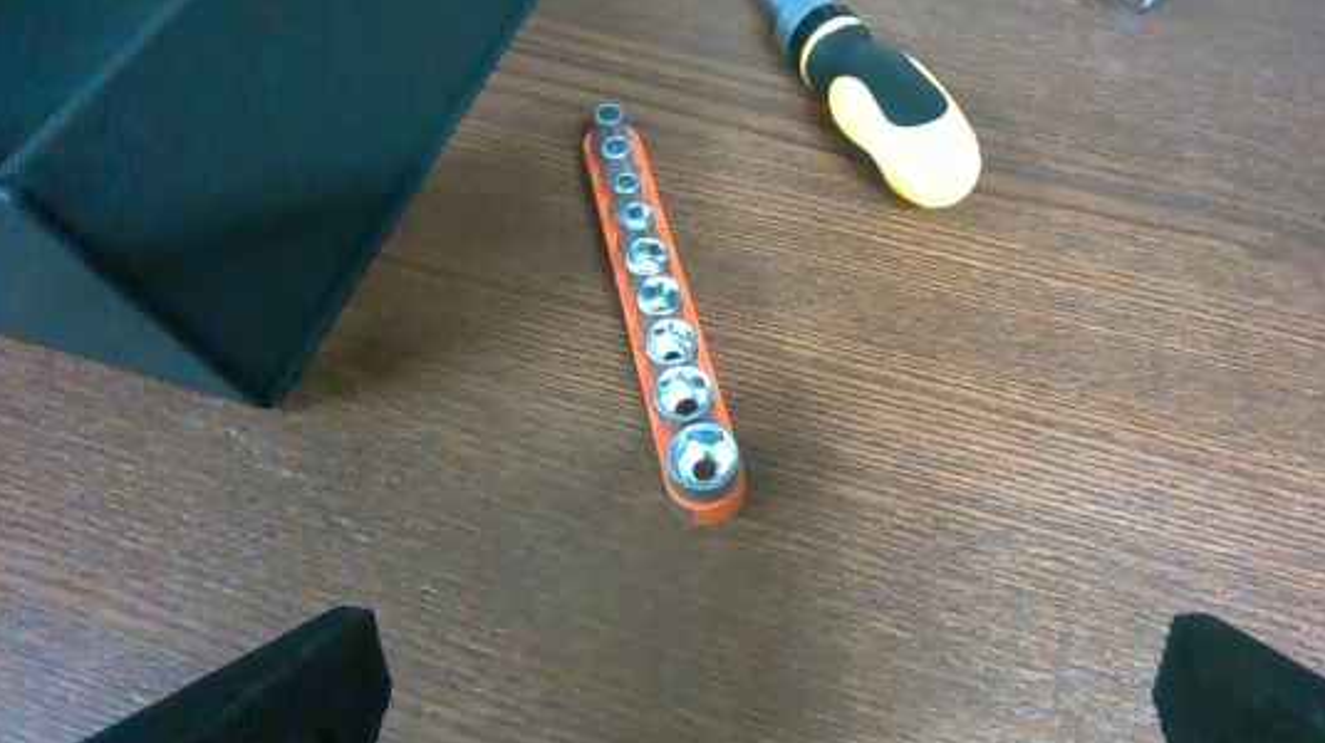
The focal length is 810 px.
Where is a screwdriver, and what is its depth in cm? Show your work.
Pixel: (895, 112)
Edges: (830, 109), (898, 51)
Span in pixels = sqrt((898 - 830)^2 + (109 - 51)^2) = 89 px
Physical span: about 2.5 cm
Distance from the camera = focal length * physical span / span in pixels = 810 * 2.5 / 89 = 22.8 cm
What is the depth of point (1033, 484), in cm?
19.7
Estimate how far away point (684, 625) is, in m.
0.177
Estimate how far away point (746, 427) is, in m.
0.201
